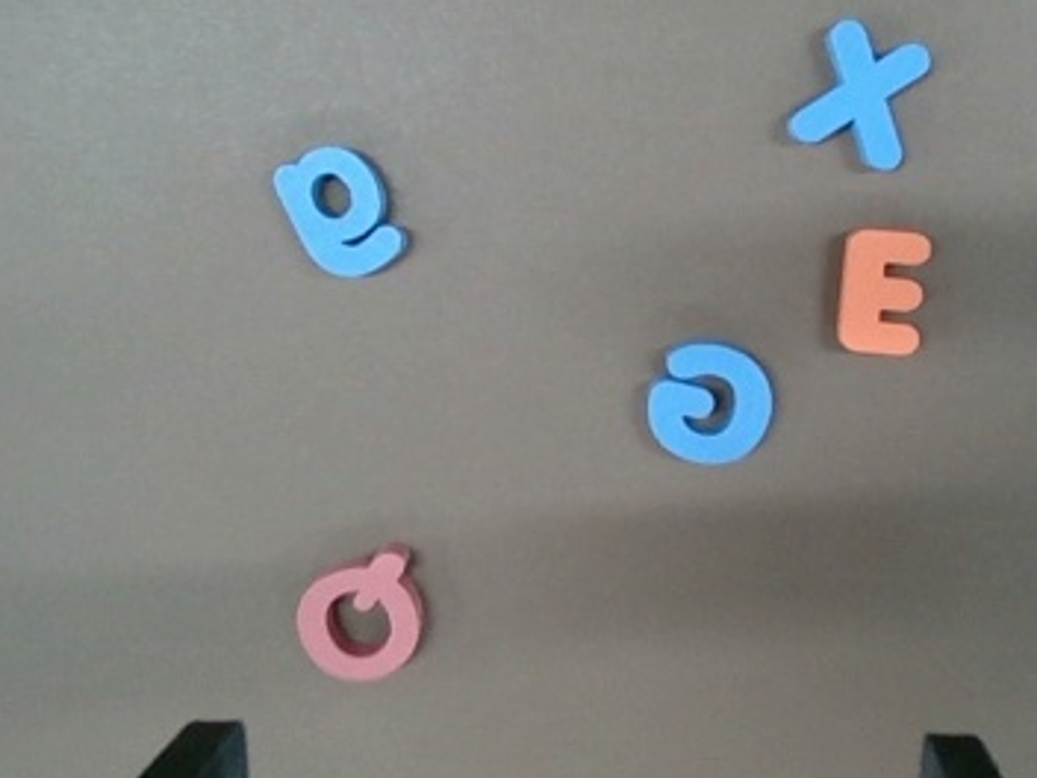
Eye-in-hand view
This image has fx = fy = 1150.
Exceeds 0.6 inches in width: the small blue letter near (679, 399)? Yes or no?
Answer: yes
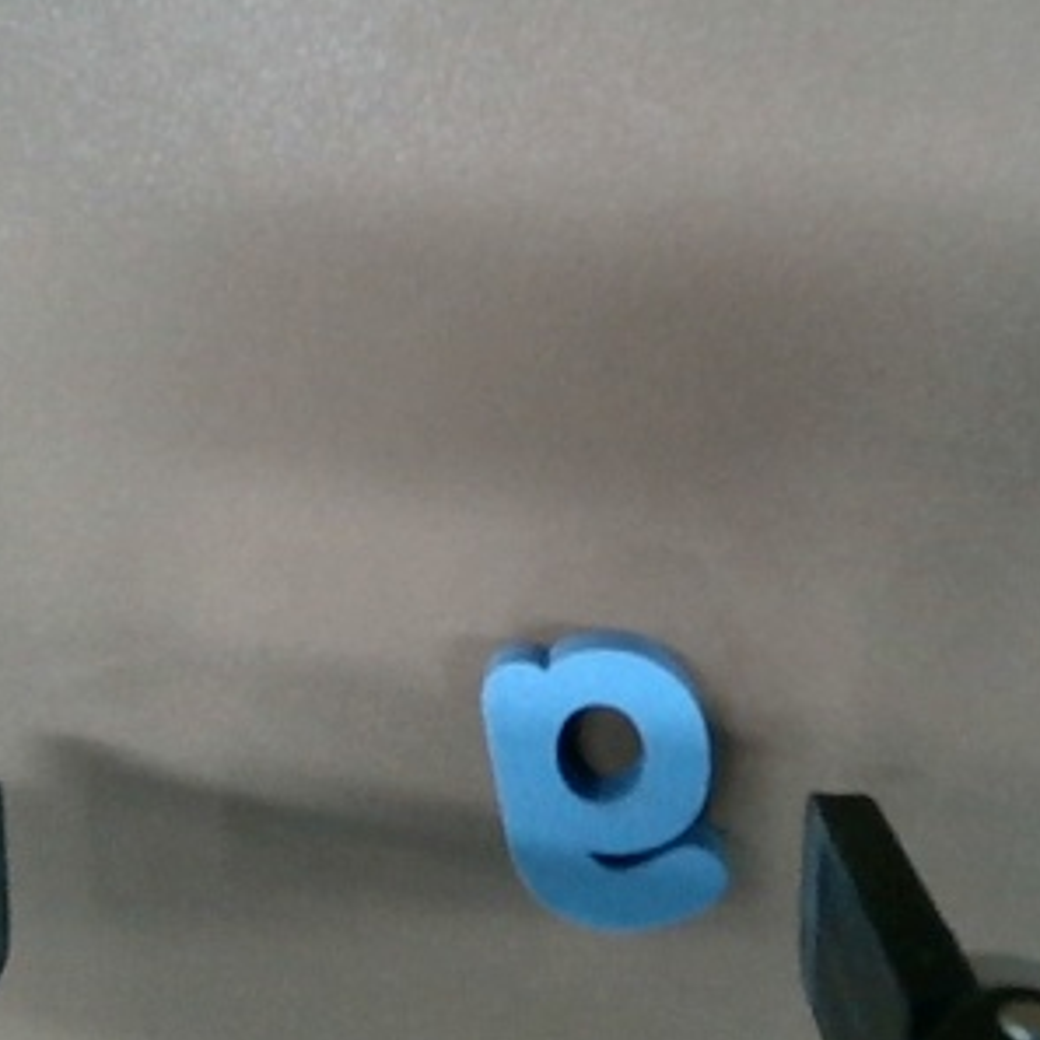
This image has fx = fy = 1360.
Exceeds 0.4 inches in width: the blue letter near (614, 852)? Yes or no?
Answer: yes
